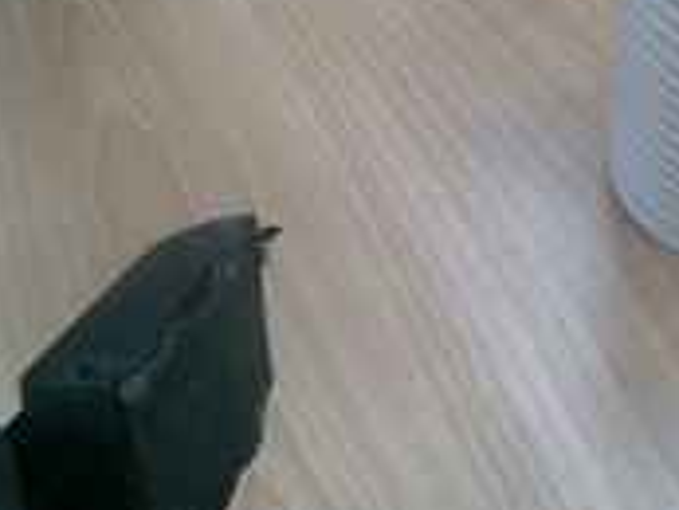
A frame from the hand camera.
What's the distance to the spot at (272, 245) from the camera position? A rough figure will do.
Around 23 cm
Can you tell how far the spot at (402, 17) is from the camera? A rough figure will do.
Around 27 cm
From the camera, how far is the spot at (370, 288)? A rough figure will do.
Around 22 cm
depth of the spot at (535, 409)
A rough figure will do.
Around 19 cm
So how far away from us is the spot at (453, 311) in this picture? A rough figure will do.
Around 21 cm
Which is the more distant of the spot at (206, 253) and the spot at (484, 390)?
The spot at (484, 390)
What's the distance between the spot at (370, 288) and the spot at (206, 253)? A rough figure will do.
Around 13 cm
